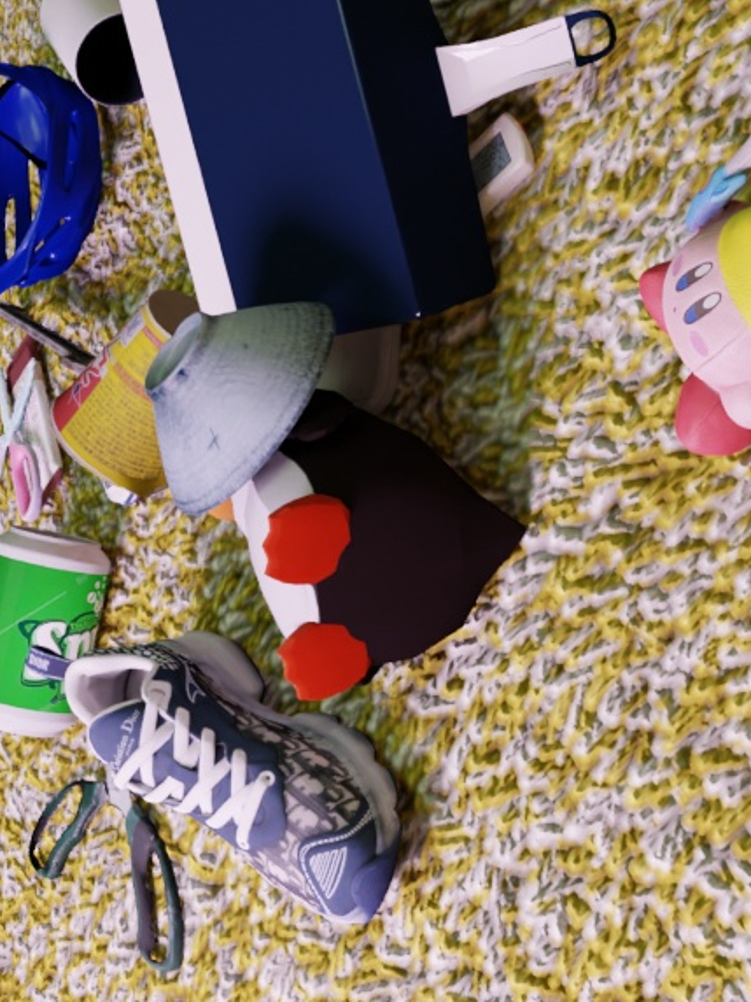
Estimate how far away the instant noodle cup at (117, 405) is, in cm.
108.1
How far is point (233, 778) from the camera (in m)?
0.868
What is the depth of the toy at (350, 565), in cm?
88.7
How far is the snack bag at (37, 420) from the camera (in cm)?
131.2
